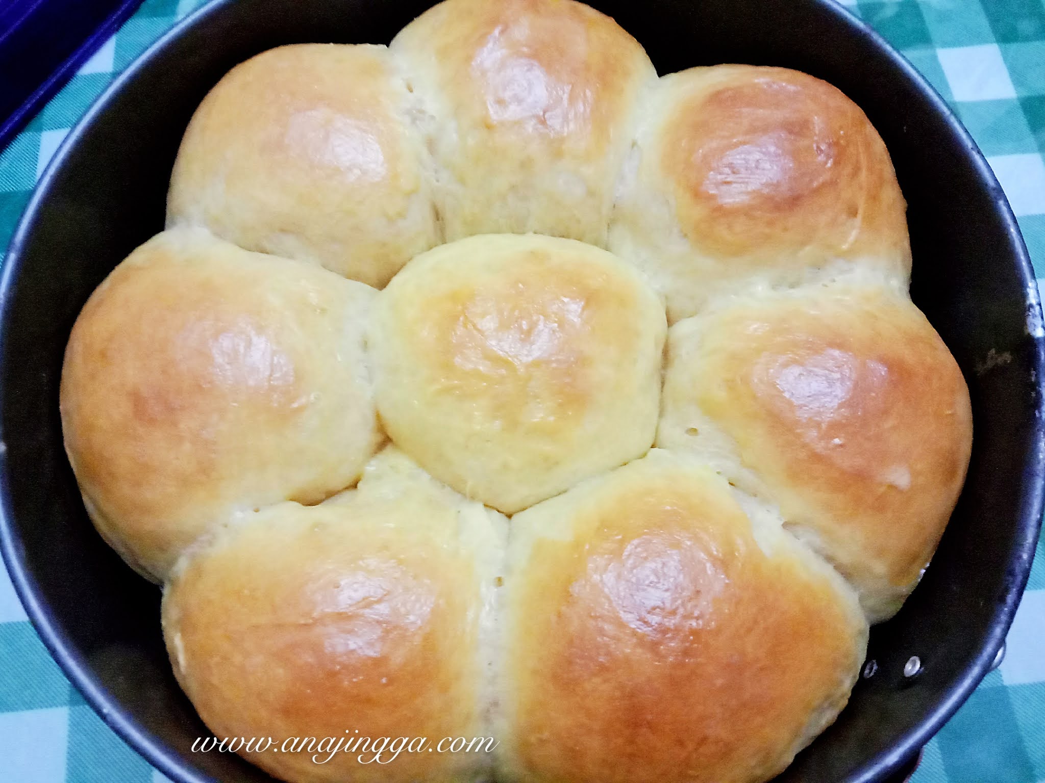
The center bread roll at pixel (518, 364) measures 6.2 centimetres across.
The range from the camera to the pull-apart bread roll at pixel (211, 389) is 27.7 centimetres.
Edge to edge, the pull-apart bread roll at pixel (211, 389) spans 7.6 centimetres.
